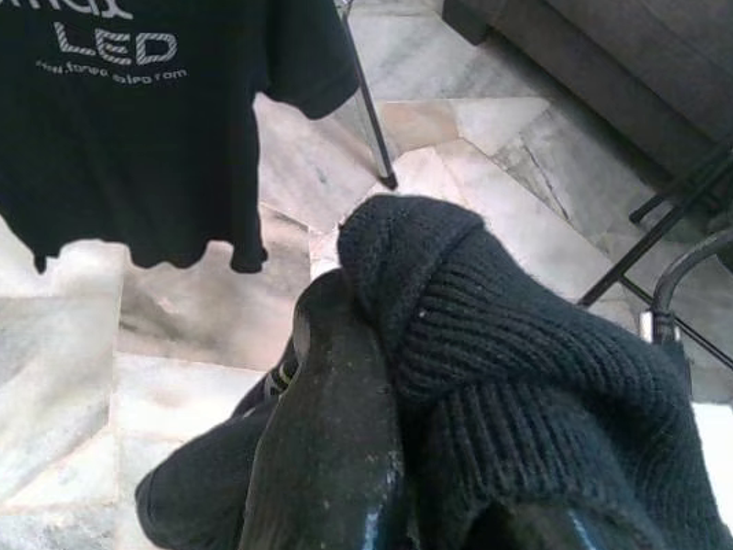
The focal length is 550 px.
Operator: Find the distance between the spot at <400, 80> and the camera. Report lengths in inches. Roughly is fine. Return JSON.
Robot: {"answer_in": 50}
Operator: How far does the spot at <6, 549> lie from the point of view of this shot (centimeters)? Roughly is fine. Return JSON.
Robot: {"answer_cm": 70}
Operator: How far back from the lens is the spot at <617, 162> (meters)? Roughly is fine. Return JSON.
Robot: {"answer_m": 1.29}
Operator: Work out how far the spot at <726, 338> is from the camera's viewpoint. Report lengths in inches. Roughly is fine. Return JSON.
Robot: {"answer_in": 45}
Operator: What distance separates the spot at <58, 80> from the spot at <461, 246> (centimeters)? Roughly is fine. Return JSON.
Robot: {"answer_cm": 52}
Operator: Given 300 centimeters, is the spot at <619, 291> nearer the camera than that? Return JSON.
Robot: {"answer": true}
